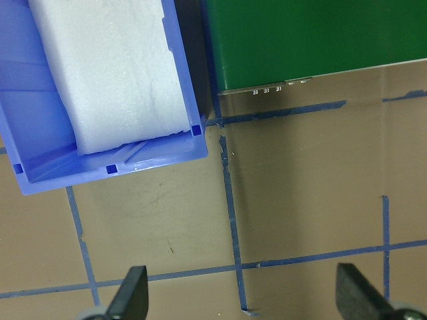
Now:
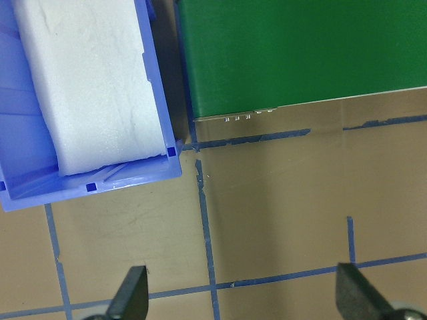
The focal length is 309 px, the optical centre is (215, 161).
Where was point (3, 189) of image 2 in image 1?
[21, 171]
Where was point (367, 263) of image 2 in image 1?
[402, 244]
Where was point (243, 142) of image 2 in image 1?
[271, 116]
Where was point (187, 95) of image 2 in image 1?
[210, 65]
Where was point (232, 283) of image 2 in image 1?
[258, 263]
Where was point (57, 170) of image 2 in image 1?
[75, 149]
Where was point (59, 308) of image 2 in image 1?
[84, 285]
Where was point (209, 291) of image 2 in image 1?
[234, 271]
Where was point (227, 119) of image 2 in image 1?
[256, 92]
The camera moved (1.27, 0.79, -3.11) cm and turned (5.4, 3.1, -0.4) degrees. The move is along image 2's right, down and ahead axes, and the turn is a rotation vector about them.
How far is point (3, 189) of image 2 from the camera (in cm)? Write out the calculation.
In image 1: (21, 171)
Lens distortion: small
Without the rotation = (21, 171) rotated by (-5.4, -3.1, 0.4) degrees = (-5, 200)
Disparity in y = 200 - 189 = 11 px
Pixels from centre = 200 - 161 = 39 px
Depth = (focal length * move down - pixels from centre * move ahead) / disparity = (309 * 0.79 - 39 * (-3.11)) / 11 = (244.11 - (-121.29)) / 11 = 365.4 / 11 = 33.2 cm
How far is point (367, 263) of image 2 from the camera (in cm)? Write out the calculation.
In image 1: (402, 244)
Lens distortion: small
Without the rotation = (402, 244) rotated by (-5.4, -3.1, 0.4) degrees = (384, 274)
Disparity in x = 384 - 367 = 17 px
Pixels from centre = 384 - 215 = 169 px
Depth = (focal length * move right - pixels from centre * move ahead) / disparity = (309 * 1.27 - 169 * (-3.11)) / 17 = (392.43 - (-525.59)) / 17 = 918.02 / 17 = 54.0 cm
